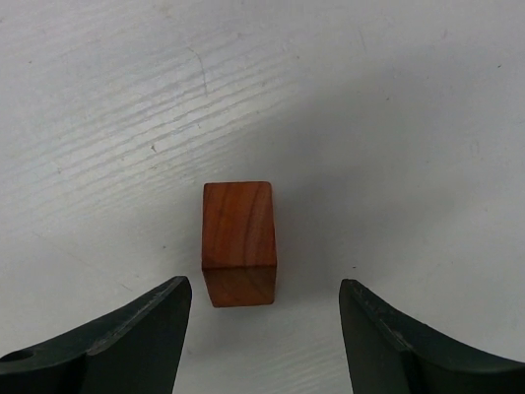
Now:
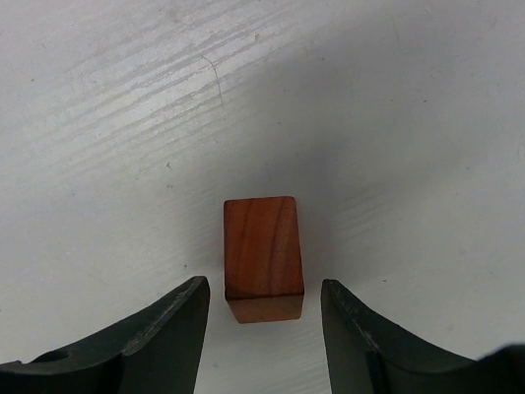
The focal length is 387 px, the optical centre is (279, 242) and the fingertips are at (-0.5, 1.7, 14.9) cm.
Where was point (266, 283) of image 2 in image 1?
[241, 255]
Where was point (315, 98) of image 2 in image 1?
[291, 91]
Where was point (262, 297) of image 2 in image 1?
[237, 268]
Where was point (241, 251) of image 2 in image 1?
[219, 227]
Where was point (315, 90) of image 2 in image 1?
[291, 84]
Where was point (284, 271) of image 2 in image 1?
[258, 245]
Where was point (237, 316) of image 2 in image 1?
[212, 294]
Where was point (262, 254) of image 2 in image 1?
[239, 229]
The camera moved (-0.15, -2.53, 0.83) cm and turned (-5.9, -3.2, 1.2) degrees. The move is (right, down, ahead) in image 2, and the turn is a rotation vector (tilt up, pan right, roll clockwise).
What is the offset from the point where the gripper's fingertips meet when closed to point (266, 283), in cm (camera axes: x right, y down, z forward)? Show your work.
In image 1: (241, 255)
Lens distortion: small
Without the rotation = (241, 255) rotated by (5.9, 3.2, -1.2) degrees = (263, 216)
Shift in y = 216 - 283 = -67 px
Pixels from centre = 216 - 242 = -26 px
Depth = (focal length × move down - pixels from centre × move ahead) / shift = (387 × (-2.53) - (-26) × 0.83) / (-67) = (-979.11 - (-21.58)) / (-67) = -957.53 / (-67) = 14.3 cm
Right of the camera = (x - centre x) × depth / focal length = (266 - 279) × 14.3 / 387 = -0.5 cm
Down from the camera = (y - centre y) × depth / focal length = (283 - 242) × 14.3 / 387 = 1.5 cm
Offset = (right, down, depth) - fingertips = (-0.5, 1.5, 14.3) - (-0.5, 1.7, 14.9) = (0.0, -0.2, -0.6) cm
Between the fingers? yes
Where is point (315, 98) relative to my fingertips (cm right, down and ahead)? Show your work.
In image 1: (291, 91)
Lens distortion: small
Without the rotation = (291, 91) rotated by (5.9, 3.2, -1.2) degrees = (310, 42)
Shift in y = 42 - 98 = -56 px
Pixels from centre = 42 - 242 = -200 px
Depth = (focal length × move down - pixels from centre × move ahead) / shift = (387 × (-2.53) - (-200) × 0.83) / (-56) = (-979.11 - (-166)) / (-56) = -813.11 / (-56) = 14.5 cm
Right of the camera = (x - centre x) × depth / focal length = (315 - 279) × 14.5 / 387 = 1.3 cm
Down from the camera = (y - centre y) × depth / focal length = (98 - 242) × 14.5 / 387 = -5.4 cm
Offset = (right, down, depth) - fingertips = (1.3, -5.4, 14.5) - (-0.5, 1.7, 14.9) = (1.8, -7.1, -0.4) cm
Between the fingers? no
